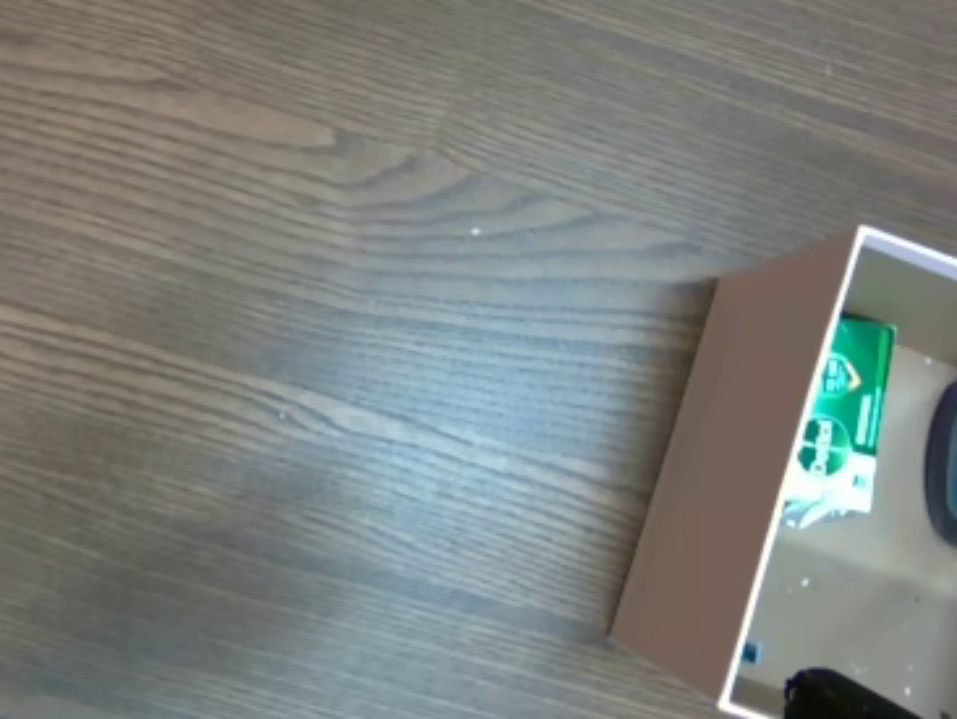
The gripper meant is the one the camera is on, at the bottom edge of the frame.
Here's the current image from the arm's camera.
Operator: Project the fingertip-to-green packet @ 832,464 vector onto the approach axis: how long is it? Use cm. Round it. Spell it out.
Robot: Twenty-six centimetres.
Operator: Is the green packet @ 832,464 sitting left or right of the fingertips?
Robot: Right.
